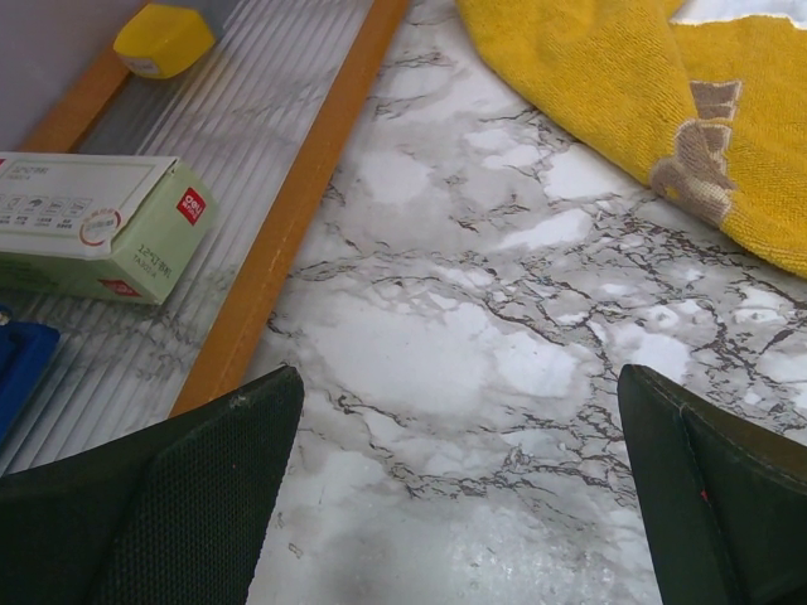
What is the current distance between the fingertips and the small label near [117, 286] (cm)? Number only. Answer: 16.8
left or right of the gripper, the red logo near [192, 204]? Answer: left
left or right of the gripper, the small yellow block near [167, 37]? Answer: left
